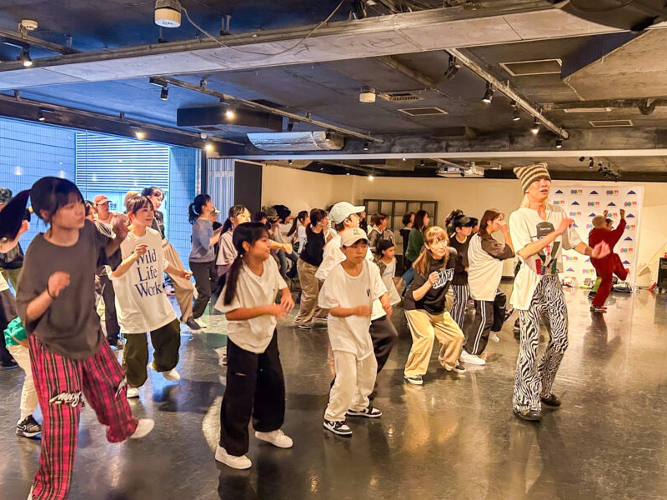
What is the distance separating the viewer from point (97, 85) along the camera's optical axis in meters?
8.06

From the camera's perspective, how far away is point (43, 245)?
2.73 meters

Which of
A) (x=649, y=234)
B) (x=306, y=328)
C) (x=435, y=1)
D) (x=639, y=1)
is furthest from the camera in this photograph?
(x=649, y=234)

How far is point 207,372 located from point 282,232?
6.52 metres

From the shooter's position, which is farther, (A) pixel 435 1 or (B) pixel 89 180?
(B) pixel 89 180

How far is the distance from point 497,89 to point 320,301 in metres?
4.38

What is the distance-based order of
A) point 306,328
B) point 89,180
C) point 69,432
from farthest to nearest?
point 89,180 → point 306,328 → point 69,432

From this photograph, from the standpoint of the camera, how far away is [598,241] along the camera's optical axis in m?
10.3

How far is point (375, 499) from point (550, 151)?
29.0 ft

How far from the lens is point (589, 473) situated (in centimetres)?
365

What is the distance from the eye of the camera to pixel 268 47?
479cm

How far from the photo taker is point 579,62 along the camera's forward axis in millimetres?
5745

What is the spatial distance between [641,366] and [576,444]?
307cm

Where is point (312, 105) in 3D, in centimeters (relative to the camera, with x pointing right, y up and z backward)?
(-31, 209, -890)

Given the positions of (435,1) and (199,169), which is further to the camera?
(199,169)

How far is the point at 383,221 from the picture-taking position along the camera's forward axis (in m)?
8.51

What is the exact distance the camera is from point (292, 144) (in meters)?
11.7

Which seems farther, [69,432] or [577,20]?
[577,20]

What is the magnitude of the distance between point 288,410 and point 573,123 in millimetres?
7677

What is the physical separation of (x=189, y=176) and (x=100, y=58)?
305 inches

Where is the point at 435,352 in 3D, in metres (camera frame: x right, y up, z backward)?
(1.19, -1.19, -7.06)

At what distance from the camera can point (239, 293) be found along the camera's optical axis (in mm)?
3432

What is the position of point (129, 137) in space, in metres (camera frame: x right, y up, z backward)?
(-3.75, 2.07, -11.19)
